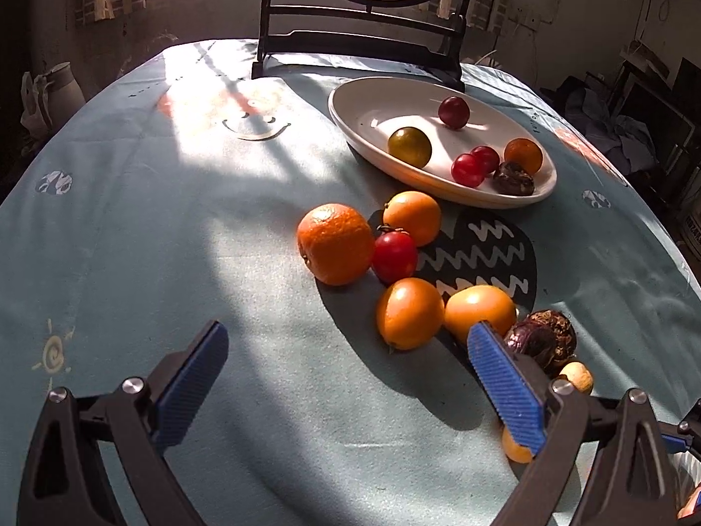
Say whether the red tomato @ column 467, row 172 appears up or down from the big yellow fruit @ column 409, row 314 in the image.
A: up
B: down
A
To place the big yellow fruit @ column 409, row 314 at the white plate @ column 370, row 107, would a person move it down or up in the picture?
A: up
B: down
A
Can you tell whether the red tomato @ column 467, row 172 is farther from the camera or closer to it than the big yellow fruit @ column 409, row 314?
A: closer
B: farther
B
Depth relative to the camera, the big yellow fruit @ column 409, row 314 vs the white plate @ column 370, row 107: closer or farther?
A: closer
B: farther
A
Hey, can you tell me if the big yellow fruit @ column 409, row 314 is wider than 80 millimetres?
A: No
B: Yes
A
